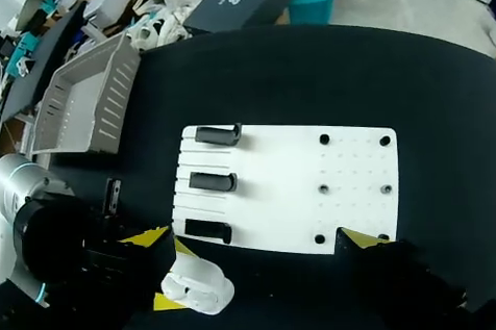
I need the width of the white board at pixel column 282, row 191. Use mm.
161 mm
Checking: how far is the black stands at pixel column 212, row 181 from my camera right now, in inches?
10.2 in
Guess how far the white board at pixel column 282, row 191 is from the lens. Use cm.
26.4 cm
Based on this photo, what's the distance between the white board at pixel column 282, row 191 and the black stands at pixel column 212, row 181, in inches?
3.4 in
